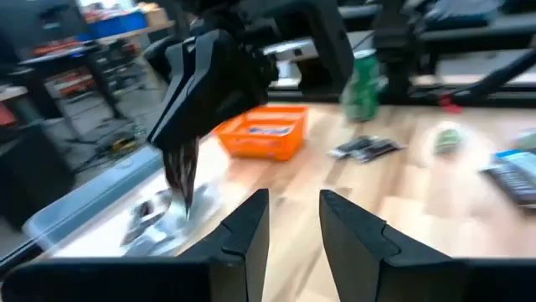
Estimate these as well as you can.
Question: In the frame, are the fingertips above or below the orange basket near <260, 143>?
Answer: Below.

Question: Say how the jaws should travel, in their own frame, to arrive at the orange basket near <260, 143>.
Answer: 2.9 centimeters to the left, 8.2 centimeters down and 33.3 centimeters forward.

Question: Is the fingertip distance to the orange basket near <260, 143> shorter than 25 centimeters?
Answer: No.

